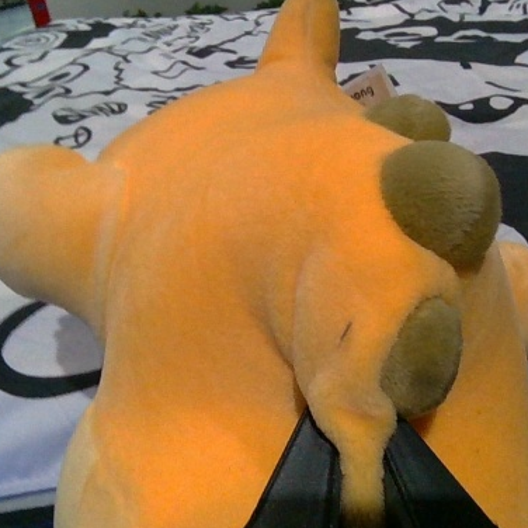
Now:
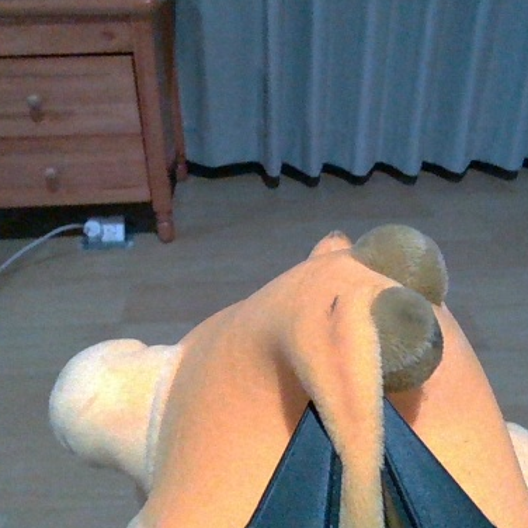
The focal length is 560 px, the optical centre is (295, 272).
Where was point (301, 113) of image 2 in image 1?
hidden
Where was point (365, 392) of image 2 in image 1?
moved
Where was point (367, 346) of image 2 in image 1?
moved
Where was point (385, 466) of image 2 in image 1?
on the gripper
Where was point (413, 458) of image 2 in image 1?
on the gripper
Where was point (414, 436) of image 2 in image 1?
on the gripper
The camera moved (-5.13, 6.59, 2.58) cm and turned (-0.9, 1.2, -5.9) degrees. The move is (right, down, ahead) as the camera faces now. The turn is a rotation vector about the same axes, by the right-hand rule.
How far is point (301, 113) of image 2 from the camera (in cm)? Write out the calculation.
Match in image 1: hidden, so can't triangulate
Estimated depth ≈ 143.3 cm
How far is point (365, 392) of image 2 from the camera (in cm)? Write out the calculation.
Match in image 1: it moved, so can't triangulate
Estimated depth ≈ 8.1 cm
